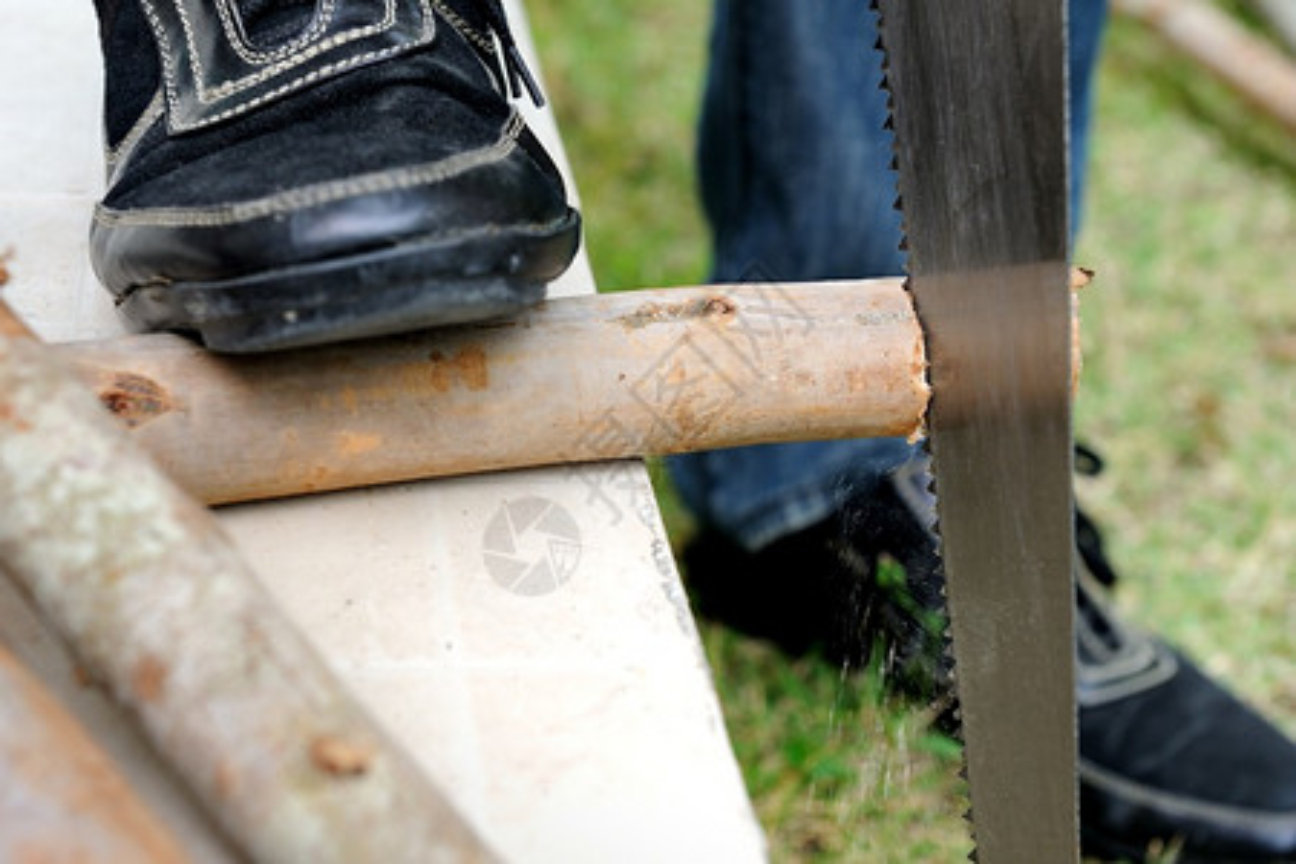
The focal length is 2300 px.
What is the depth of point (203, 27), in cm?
57.5
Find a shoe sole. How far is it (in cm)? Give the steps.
Position in the image: (367, 292)
Edge pixels: (131, 321), (574, 252)
Span in pixels = √((574 − 131)² + (321 − 252)²) = 448 px
Real span ≈ 10.1 cm
Depth = focal length × real span / span in pixels = 2300 × 10.1 / 448 = 51.9 cm
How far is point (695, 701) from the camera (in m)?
0.54
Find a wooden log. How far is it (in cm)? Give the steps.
Position in the image: (528, 390)
Edge pixels: (125, 419), (920, 355)
Span in pixels = √((920 − 125)² + (419 − 355)²) = 798 px
Real span ≈ 19.6 cm
Depth = focal length × real span / span in pixels = 2300 × 19.6 / 798 = 56.5 cm
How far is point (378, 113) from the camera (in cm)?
55.2
